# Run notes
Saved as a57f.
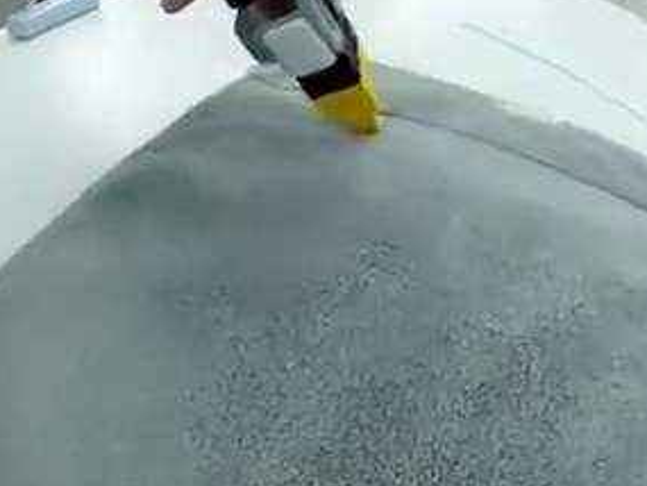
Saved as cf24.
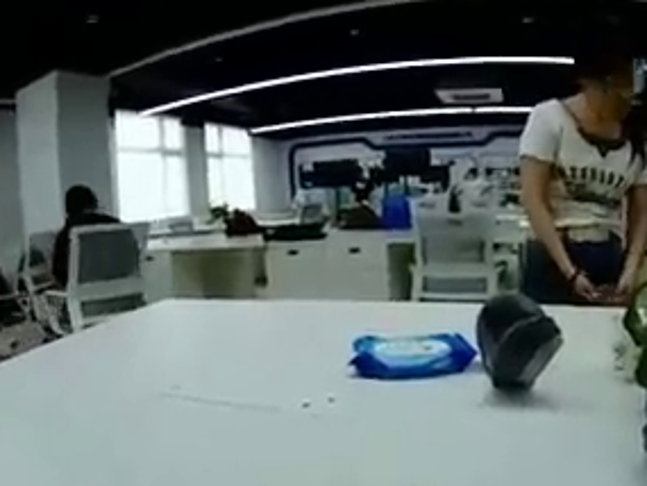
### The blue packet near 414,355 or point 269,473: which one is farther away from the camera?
the blue packet near 414,355

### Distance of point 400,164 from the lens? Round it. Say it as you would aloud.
five hundred eighty-eight centimetres

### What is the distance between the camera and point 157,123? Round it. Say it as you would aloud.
six hundred sixteen centimetres

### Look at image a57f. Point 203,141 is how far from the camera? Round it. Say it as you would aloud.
twenty-five centimetres

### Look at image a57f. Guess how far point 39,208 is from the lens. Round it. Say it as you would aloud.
twenty-one centimetres

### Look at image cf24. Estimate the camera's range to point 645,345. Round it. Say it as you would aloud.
forty-seven centimetres

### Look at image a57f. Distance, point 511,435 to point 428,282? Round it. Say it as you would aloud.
seven centimetres

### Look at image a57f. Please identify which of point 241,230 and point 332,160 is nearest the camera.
point 241,230

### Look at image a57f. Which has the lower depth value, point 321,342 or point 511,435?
point 511,435

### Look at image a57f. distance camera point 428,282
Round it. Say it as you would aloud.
eighteen centimetres

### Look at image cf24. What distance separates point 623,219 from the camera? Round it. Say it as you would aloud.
one hundred seventeen centimetres

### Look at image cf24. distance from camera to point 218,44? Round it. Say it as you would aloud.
four hundred ninety-three centimetres

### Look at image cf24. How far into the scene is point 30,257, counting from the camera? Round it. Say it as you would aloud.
three hundred ninety-seven centimetres

